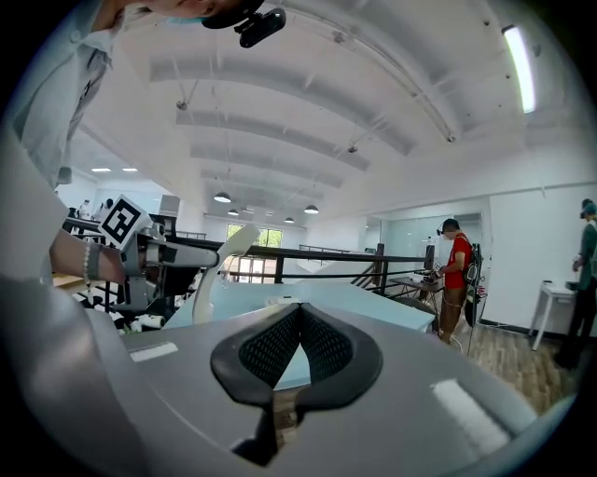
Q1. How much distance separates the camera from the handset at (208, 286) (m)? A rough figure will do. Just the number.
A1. 0.19

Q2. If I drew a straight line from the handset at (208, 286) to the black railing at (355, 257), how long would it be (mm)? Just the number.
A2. 1455

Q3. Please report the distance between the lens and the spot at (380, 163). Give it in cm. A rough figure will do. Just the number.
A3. 355

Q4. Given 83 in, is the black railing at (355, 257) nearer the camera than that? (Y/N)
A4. Y.

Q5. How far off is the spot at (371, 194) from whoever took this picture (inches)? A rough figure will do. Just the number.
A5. 153

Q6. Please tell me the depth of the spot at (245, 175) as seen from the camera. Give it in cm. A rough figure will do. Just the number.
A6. 492

